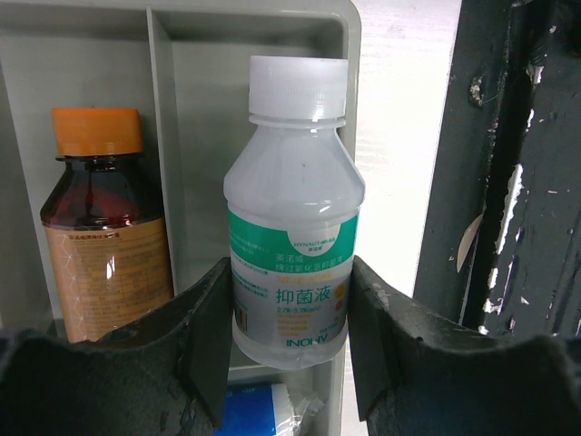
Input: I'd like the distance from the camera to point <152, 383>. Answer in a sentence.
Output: By my estimate, point <152, 383> is 57 millimetres from the camera.
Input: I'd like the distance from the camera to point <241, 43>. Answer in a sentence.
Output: By my estimate, point <241, 43> is 150 millimetres from the camera.
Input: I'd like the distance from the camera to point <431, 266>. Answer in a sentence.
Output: By my estimate, point <431, 266> is 205 millimetres from the camera.
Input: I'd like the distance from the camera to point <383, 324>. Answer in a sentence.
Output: By my estimate, point <383, 324> is 83 millimetres from the camera.
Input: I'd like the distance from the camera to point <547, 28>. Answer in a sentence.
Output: By my estimate, point <547, 28> is 158 millimetres from the camera.
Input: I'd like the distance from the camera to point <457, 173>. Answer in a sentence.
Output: By my estimate, point <457, 173> is 190 millimetres from the camera.
